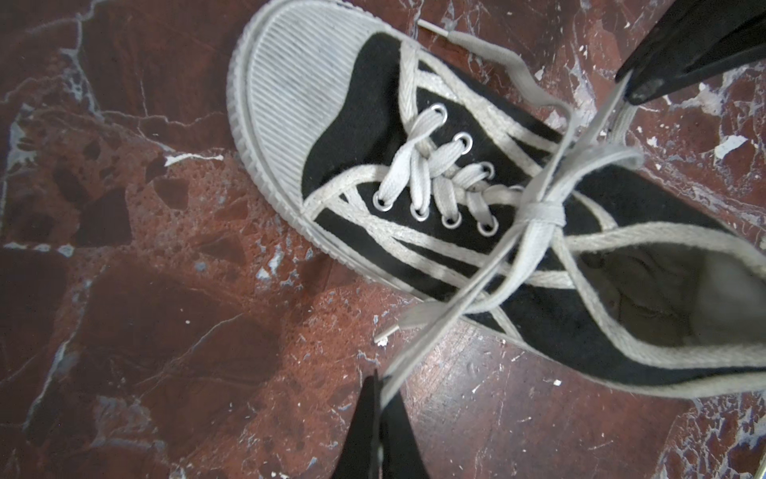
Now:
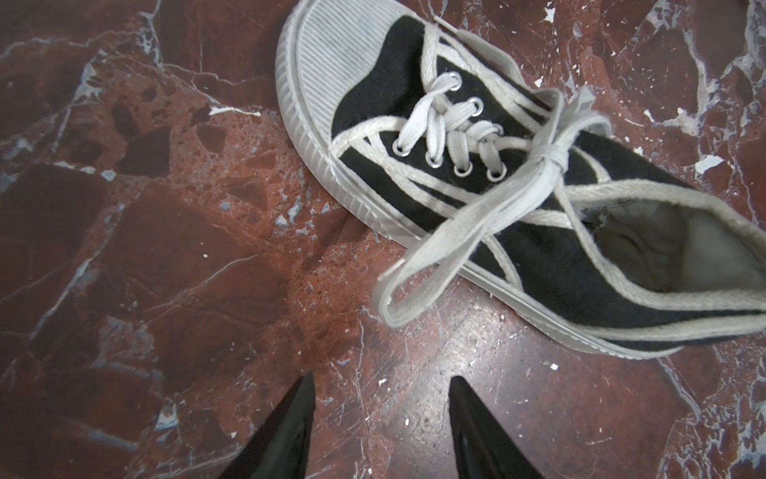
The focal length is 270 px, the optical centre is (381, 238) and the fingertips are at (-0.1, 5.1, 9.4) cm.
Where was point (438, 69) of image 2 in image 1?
[419, 105]
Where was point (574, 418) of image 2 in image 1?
[577, 427]
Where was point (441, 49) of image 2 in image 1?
[422, 78]
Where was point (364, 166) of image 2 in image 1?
[343, 228]
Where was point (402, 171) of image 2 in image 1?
[386, 230]
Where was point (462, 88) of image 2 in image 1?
[448, 122]
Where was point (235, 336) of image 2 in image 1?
[232, 397]
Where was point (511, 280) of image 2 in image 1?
[512, 336]
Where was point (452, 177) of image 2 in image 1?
[441, 230]
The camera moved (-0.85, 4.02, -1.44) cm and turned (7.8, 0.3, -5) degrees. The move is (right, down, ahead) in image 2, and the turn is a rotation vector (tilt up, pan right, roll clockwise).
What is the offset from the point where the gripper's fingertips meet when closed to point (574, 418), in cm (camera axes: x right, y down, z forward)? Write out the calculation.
Same point in image 1: (577, 427)
Lens distortion: small
Corrected for the turn = (577, 427) rotated by (-7.8, -0.3, 5) degrees = (577, 506)
Disparity in y = 506 - 418 = 88 px
Pixels from centre = 506 - 238 = 268 px
Depth = (focal length * move down - pixels from centre * move ahead) / disparity = (270 * 4.02 - 268 * (-1.44)) / 88 = (1085.4 - (-385.92)) / 88 = 1471.32 / 88 = 16.7 cm
Right of the camera ~ 12.0 cm
Down from the camera ~ 10.4 cm
Offset = (right, down, depth) - fingertips = (12.0, 10.4, 16.7) - (-0.1, 5.1, 9.4) = (12.1, 5.3, 7.3) cm
Between the fingers? no
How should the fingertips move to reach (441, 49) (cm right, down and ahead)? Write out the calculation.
Same point in image 1: (422, 78)
Lens distortion: small
Corrected for the turn = (422, 78) rotated by (-7.8, -0.3, 5) degrees = (429, 128)
Disparity in y = 128 - 49 = 79 px
Pixels from centre = 128 - 238 = -110 px
Depth = (focal length * move down - pixels from centre * move ahead) / disparity = (270 * 4.02 - (-110) * (-1.44)) / 79 = (1085.4 - 158.4) / 79 = 927 / 79 = 11.7 cm
Right of the camera ~ 2.6 cm
Down from the camera ~ -7.6 cm
Offset = (right, down, depth) - fingertips = (2.6, -7.6, 11.7) - (-0.1, 5.1, 9.4) = (2.7, -12.7, 2.3) cm
Between the fingers? no
